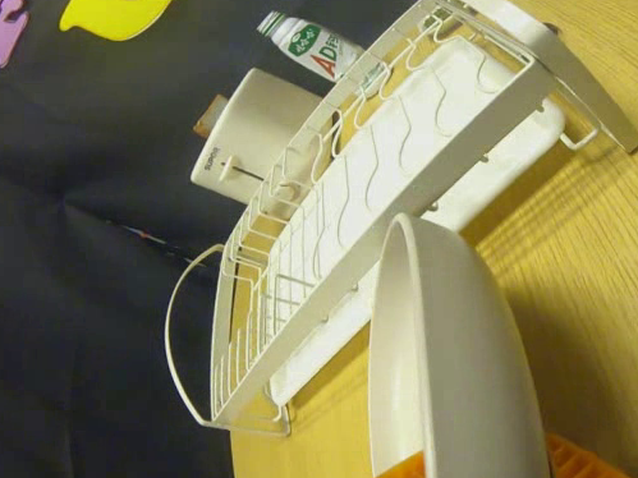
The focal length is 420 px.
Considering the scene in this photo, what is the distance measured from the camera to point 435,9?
316 millimetres

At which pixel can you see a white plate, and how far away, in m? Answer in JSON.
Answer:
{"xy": [457, 398], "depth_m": 0.076}

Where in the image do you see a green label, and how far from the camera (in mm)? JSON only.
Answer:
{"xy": [307, 41], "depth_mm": 464}

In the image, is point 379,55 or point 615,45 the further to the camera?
point 379,55

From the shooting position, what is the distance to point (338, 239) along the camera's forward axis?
38.0cm

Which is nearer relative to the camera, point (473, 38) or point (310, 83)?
point (473, 38)

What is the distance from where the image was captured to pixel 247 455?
1.510ft

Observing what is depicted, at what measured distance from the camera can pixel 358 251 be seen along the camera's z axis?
18.5cm

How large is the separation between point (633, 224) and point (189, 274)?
1006 mm

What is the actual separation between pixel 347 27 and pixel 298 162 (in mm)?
457

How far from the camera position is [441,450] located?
0.068 metres

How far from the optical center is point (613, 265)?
0.139m

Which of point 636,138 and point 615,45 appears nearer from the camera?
point 636,138

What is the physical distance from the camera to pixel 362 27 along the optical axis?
2.435 ft

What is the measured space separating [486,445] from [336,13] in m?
0.854

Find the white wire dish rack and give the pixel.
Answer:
(393, 193)

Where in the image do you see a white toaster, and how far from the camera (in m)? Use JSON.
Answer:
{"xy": [253, 132], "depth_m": 0.480}

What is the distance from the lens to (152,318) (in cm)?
91.0

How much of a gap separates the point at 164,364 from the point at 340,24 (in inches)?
33.92

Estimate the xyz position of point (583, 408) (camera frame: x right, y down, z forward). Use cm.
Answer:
(9.4, 7.5, 12.2)

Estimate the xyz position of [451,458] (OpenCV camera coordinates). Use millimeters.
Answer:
(21, 48, 66)
